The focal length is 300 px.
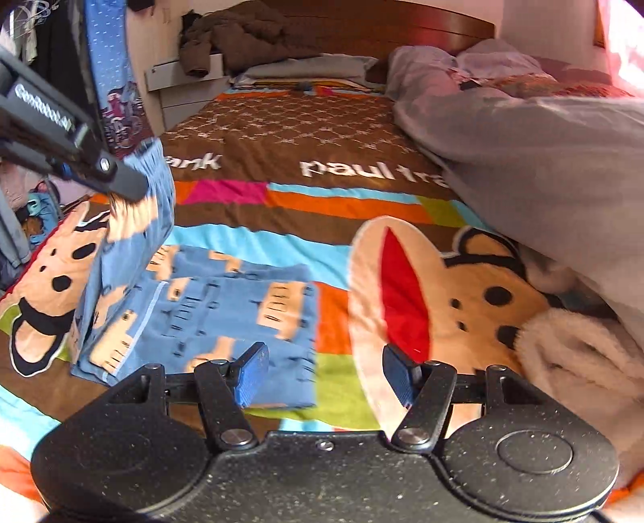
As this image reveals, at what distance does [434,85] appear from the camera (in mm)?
818

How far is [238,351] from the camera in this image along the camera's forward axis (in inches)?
10.20

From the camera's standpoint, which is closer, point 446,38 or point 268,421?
point 268,421

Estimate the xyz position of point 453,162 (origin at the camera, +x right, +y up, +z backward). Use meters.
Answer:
(0.256, 0.231, -0.541)

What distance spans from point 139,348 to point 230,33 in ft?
4.850

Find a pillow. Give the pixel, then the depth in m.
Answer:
(305, 66), 1.202 m

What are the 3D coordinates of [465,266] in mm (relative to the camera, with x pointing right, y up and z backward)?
(188, 14, -376)

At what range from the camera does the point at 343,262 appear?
0.375 m

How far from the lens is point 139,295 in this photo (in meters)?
0.298

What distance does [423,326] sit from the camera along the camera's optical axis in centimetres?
30.7

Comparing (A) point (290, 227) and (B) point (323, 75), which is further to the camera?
(B) point (323, 75)

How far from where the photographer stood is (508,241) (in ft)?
1.385

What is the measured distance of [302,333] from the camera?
281 mm

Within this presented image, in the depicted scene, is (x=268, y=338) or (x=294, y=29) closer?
(x=268, y=338)

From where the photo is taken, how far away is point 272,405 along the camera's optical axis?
22.4cm

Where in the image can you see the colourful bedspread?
[330,200]

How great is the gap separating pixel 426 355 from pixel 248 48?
4.864 ft

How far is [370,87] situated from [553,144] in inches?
47.08

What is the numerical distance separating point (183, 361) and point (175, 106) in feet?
5.238

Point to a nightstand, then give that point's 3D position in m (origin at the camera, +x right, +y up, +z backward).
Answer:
(181, 84), at (-0.711, 0.946, -1.129)

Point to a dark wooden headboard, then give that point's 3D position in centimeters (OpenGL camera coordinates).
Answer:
(382, 36), at (32.2, 136.7, -128.5)
